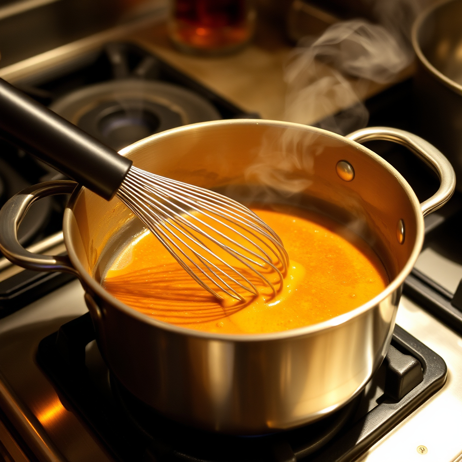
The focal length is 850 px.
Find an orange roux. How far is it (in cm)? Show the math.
Position in the image: (299, 300)
Opposite edges: (109, 291), (384, 270)
Apparent size = √((384 − 109)² + (291 − 270)²) = 276 px
Actual size ≈ 18.2 cm
Depth = focal length × actual size ÷ apparent size = 850 × 18.2 ÷ 276 = 56.1 cm
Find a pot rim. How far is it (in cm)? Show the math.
Position in the image: (270, 334)
Opposite edges: (71, 260), (423, 235)
Apparent size = √((423 − 71)² + (260 − 235)²) = 353 px
Actual size ≈ 17.8 cm
Depth = focal length × actual size ÷ apparent size = 850 × 17.8 ÷ 353 = 42.9 cm
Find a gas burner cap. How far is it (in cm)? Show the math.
Position in the image: (131, 109)
Opposite edges: (51, 109), (214, 109)
Apparent size = 214 − 51 = 163 px
Actual size ≈ 13.6 cm
Depth = focal length × actual size ÷ apparent size = 850 × 13.6 ÷ 163 = 70.9 cm
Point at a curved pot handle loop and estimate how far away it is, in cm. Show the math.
Position in the image: (421, 153)
Opposite edges: (371, 127), (453, 191)
Apparent size = √((453 − 371)² + (191 − 127)²) = 104 px
Actual size ≈ 6.3 cm
Depth = focal length × actual size ÷ apparent size = 850 × 6.3 ÷ 104 = 51.5 cm
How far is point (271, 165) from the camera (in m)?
0.60
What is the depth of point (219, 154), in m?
0.58
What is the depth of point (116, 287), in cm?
56.7
